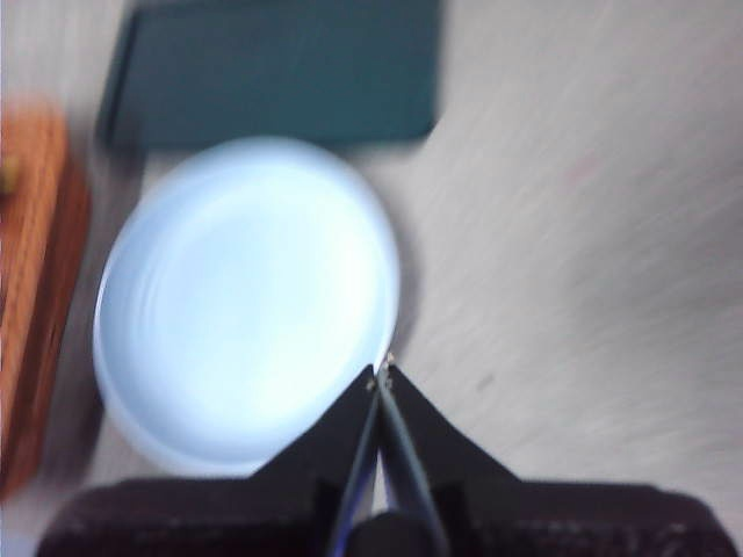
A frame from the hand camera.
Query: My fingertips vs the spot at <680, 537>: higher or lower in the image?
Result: In the image, the fingertips appear higher than the spot at <680, 537>.
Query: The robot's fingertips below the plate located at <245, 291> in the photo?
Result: Yes.
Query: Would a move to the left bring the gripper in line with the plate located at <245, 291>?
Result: yes
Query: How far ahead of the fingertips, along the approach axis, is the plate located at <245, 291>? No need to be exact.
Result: Something like 8 inches.
